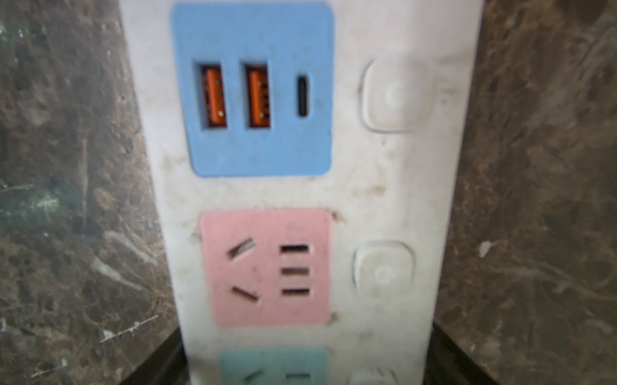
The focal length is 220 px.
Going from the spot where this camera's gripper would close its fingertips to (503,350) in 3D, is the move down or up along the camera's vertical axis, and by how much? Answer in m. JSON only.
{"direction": "down", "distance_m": 0.022}

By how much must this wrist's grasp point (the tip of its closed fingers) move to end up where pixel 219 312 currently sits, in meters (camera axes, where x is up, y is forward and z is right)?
(0.018, -0.033, -0.024)

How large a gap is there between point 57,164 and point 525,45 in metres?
0.176

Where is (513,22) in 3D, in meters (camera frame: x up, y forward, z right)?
(0.052, 0.071, 0.068)

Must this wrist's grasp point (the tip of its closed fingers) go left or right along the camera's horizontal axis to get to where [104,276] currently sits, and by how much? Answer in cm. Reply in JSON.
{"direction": "left", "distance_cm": 9.1}

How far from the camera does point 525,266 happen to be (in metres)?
0.093

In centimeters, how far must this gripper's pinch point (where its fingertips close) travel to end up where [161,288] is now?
6.6

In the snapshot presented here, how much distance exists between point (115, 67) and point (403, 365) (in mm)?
132

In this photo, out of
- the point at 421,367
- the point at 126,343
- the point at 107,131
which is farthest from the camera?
the point at 126,343

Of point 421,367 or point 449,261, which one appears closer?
point 421,367

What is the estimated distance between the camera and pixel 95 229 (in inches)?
3.59

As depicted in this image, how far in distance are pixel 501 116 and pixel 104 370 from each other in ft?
0.689

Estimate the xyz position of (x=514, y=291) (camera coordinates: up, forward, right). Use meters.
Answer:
(-0.042, 0.096, 0.092)

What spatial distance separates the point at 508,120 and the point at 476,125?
1.2 centimetres

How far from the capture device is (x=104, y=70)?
0.250 ft

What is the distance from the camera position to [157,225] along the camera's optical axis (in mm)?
90

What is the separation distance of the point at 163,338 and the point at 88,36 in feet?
0.398

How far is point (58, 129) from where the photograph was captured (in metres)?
0.081

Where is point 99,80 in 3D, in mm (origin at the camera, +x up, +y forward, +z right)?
(37, 77, -75)

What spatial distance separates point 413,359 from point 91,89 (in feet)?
0.445

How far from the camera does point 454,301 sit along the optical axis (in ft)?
0.320

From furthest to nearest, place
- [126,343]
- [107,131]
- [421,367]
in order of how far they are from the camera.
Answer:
[126,343] → [107,131] → [421,367]

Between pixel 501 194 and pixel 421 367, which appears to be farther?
pixel 501 194

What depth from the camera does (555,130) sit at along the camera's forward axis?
0.260 ft

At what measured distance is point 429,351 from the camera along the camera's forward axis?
2.47 inches

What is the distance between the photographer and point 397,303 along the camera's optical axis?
0.062 m
